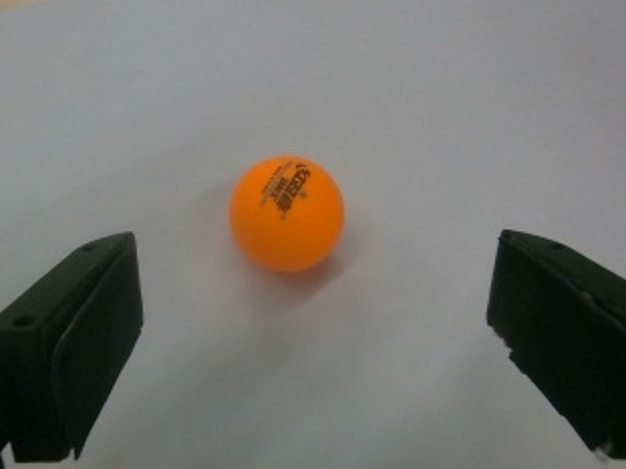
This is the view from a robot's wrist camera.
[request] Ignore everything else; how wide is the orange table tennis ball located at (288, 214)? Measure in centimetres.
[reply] 3.7
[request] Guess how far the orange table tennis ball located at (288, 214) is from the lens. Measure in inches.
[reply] 5.3
